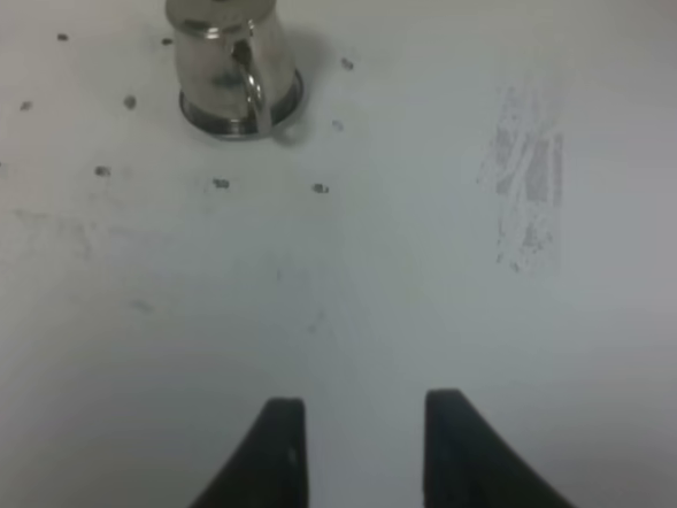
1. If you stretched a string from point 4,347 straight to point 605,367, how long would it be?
approximately 13.6 inches
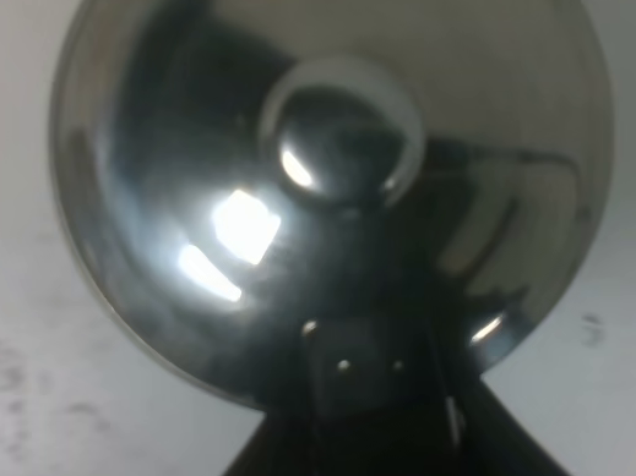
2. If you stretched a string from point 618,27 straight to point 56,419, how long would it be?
approximately 9.0 inches
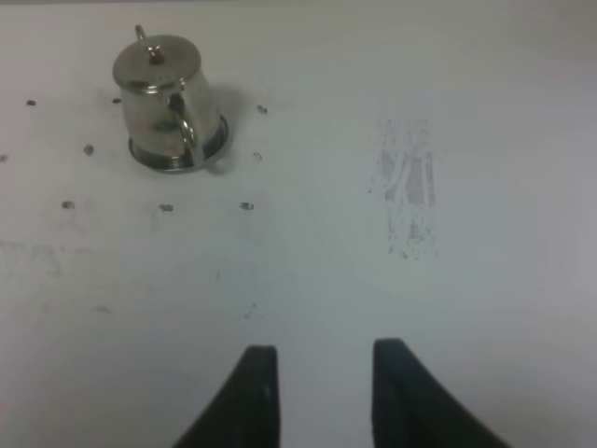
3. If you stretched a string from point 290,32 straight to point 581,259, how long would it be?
approximately 15.4 inches
